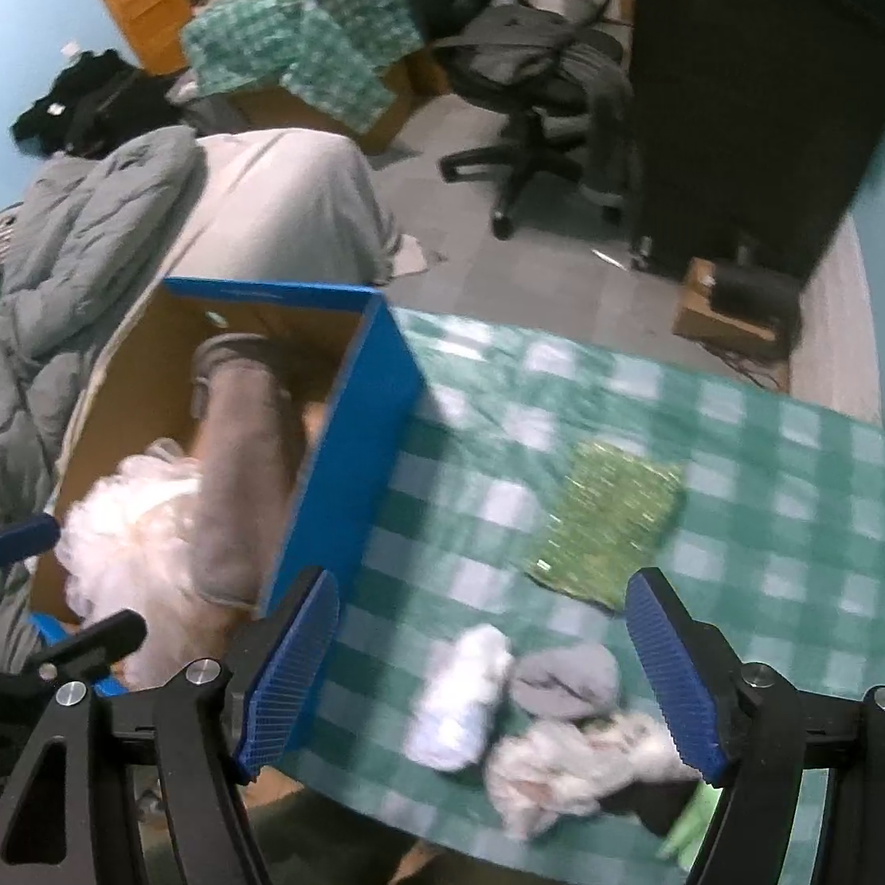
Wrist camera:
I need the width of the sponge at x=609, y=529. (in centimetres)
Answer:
Looks like 7.5 centimetres.
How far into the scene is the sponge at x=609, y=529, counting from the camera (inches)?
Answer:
It's about 12.1 inches away.
